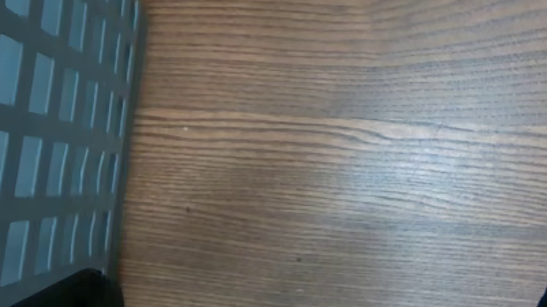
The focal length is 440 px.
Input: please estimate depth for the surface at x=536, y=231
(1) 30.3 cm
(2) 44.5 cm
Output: (1)
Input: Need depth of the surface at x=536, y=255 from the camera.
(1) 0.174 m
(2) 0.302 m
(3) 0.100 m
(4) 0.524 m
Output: (2)
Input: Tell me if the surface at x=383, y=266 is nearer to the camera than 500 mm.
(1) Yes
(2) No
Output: (1)
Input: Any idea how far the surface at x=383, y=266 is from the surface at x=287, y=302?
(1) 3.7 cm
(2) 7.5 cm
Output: (2)
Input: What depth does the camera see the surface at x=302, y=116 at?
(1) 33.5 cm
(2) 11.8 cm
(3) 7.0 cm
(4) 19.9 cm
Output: (1)
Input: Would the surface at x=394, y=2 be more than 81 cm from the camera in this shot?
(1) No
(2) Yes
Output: (1)
